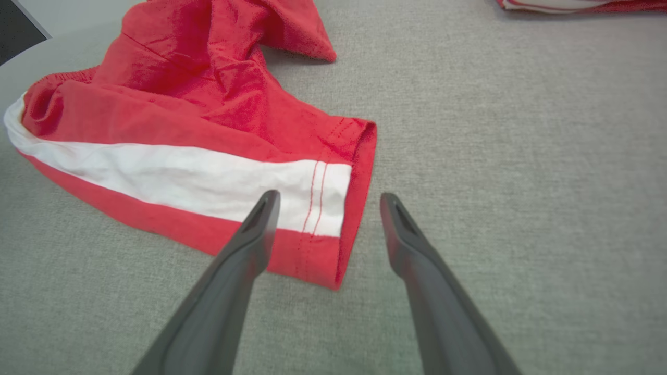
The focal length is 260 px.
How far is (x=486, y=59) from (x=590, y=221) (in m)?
0.12

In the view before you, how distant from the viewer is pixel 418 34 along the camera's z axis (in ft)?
0.66

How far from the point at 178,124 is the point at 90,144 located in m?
0.08

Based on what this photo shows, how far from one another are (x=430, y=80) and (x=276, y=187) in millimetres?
123

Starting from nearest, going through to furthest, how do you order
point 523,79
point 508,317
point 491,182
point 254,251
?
point 254,251
point 508,317
point 491,182
point 523,79

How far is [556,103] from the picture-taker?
0.14m

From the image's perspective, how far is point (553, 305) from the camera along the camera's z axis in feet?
0.32

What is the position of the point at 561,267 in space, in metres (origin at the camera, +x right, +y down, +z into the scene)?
(0.097, 0.036, 0.104)

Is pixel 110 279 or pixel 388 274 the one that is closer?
pixel 388 274

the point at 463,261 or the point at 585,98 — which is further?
the point at 585,98

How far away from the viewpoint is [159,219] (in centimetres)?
14.1

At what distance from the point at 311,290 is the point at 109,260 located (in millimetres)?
122

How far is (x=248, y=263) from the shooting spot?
0.07 metres

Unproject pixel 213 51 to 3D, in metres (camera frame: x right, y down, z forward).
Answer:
(-0.080, -0.089, 0.171)

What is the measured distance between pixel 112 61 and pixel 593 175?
30.2cm

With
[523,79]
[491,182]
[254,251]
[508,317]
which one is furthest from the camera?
[523,79]

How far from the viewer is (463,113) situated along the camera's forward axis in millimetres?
150

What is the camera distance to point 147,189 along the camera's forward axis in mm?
146

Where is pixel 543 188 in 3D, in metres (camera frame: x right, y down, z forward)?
(0.102, 0.003, 0.121)

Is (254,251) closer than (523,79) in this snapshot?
Yes

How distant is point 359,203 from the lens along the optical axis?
131 millimetres

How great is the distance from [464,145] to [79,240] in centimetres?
23.7

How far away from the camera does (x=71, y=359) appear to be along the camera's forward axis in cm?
12.2
